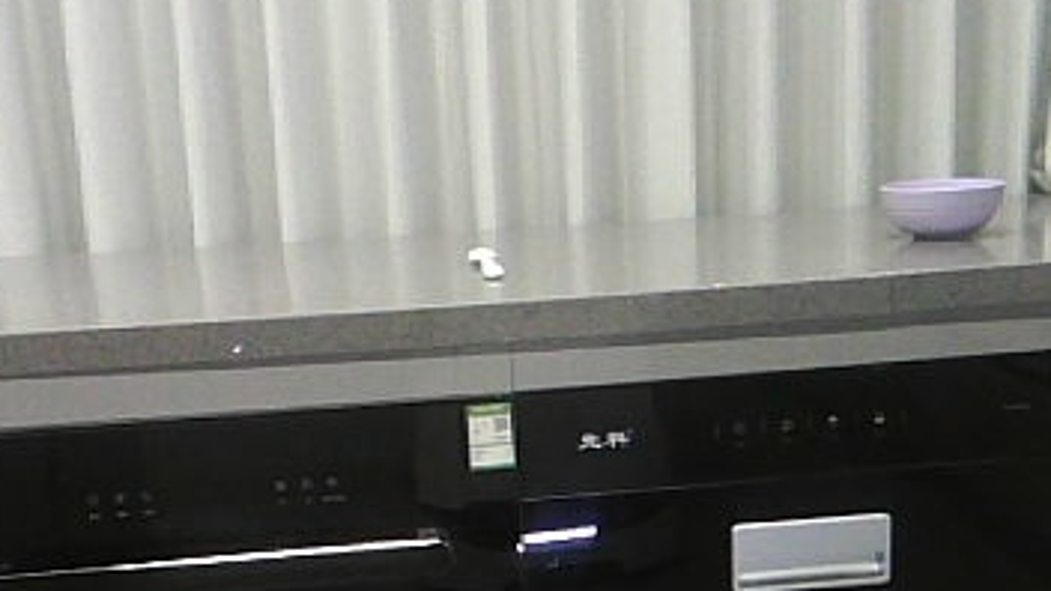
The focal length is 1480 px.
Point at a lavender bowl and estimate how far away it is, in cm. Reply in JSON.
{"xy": [924, 207], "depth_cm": 168.9}
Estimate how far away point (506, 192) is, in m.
2.048
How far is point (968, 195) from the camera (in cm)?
167.4
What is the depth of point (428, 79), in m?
1.984
